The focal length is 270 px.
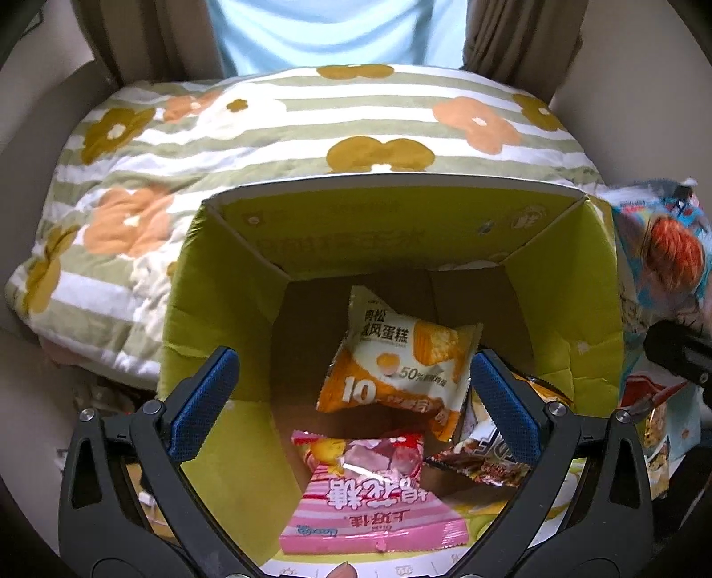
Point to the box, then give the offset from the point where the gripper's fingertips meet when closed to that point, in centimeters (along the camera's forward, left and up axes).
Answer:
[214, 276], offset (3.0, 9.1, 3.1)

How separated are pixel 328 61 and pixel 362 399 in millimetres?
1344

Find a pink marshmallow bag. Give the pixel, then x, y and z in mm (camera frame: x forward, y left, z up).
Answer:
(370,494), at (123, -8, -133)

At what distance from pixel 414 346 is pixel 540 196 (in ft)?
0.489

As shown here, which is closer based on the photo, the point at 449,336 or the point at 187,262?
the point at 187,262

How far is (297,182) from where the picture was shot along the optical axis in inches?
5.99

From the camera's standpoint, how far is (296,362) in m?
0.227

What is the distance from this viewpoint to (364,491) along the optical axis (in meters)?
0.124

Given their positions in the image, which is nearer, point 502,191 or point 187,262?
point 187,262

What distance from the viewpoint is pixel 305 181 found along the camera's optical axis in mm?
152

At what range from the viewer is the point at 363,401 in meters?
0.173

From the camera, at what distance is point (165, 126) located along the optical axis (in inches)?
24.84

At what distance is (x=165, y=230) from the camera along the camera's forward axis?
498 mm

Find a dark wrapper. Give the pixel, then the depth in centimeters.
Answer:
[481, 467], 13.9 centimeters

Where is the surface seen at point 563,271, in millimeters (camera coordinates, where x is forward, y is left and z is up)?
(197, -189, -1)

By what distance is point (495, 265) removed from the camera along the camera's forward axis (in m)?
0.265

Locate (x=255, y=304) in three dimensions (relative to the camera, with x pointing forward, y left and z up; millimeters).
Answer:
(212, 82, -28)

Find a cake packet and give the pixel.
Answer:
[401, 356]

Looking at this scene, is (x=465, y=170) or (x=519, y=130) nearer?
(x=465, y=170)

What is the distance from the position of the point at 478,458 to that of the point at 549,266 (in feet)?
0.593

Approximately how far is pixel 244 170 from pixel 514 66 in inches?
49.80
